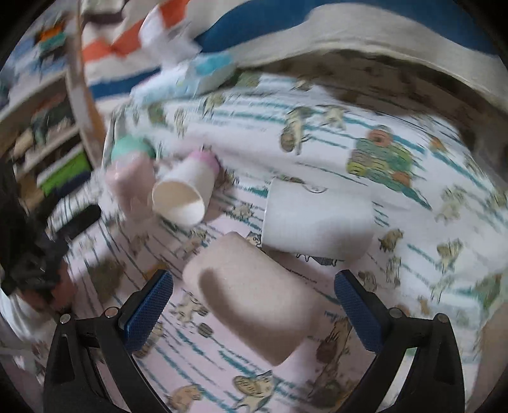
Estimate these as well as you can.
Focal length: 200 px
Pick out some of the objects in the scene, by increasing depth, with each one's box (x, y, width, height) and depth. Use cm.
beige cup: [183, 232, 141, 133], 11.9 cm
white cup: [261, 179, 114, 83], 17.7 cm
tissue pack: [130, 52, 106, 53], 23.3 cm
pink cup: [105, 152, 51, 67], 23.9 cm
white cup: [152, 151, 68, 76], 29.8 cm
green cup: [111, 135, 45, 26], 37.7 cm

